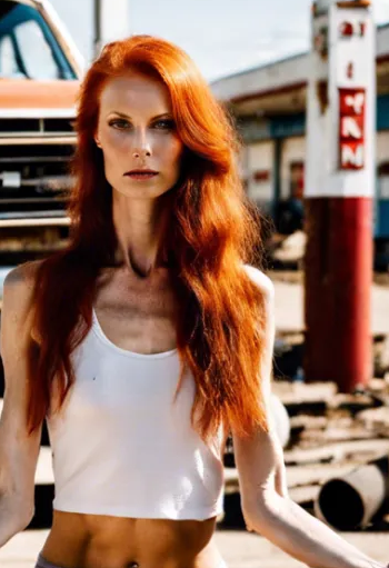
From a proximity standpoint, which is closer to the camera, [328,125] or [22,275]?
[22,275]

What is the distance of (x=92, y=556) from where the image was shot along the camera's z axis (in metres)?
2.94

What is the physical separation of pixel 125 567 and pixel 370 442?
395 cm

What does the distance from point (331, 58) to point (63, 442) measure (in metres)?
5.57

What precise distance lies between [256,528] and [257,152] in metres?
40.1

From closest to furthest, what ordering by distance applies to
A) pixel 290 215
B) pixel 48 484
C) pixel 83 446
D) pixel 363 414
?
pixel 83 446 < pixel 48 484 < pixel 363 414 < pixel 290 215

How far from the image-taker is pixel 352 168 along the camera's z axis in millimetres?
8126

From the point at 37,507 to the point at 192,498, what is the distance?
2712 millimetres

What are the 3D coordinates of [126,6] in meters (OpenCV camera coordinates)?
(-0.65, -2.62, 12.67)

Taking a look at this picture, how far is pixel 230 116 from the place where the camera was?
3342 mm

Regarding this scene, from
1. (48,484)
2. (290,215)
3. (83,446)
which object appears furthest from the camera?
(290,215)

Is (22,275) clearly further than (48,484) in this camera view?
No

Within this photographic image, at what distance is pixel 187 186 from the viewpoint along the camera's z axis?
10.0 ft

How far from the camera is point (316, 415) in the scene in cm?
745

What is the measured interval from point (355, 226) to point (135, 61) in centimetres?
527

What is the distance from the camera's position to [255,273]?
10.4 ft

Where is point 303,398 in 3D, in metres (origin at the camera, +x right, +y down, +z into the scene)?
(0.60, 0.63, 7.37)

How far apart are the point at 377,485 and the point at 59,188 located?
1788 millimetres

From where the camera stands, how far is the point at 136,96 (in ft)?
9.67

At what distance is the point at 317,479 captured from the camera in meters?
5.96

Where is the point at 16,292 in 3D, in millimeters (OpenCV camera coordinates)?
(-410, 20, 3061)

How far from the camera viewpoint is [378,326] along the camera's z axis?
14.2m

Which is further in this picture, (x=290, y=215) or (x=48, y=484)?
(x=290, y=215)
